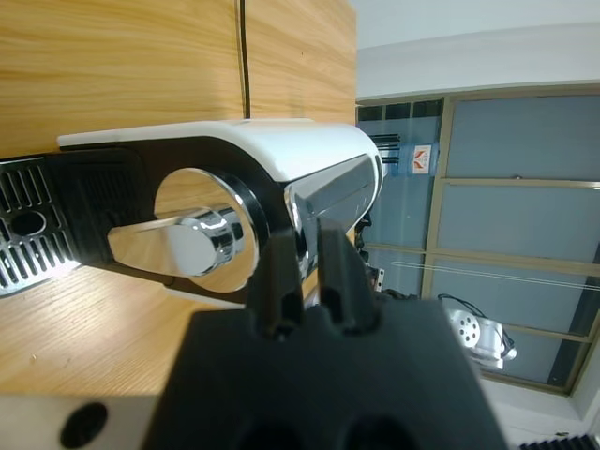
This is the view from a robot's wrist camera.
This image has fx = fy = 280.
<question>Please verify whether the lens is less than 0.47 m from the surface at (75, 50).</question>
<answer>yes</answer>
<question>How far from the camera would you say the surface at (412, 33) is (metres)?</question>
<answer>~1.55 m</answer>
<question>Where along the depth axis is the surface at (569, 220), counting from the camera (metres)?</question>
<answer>~2.10 m</answer>
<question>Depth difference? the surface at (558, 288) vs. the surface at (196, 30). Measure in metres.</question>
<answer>~1.97 m</answer>
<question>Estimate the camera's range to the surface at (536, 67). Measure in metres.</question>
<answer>~1.45 m</answer>
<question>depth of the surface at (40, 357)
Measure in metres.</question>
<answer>~0.22 m</answer>
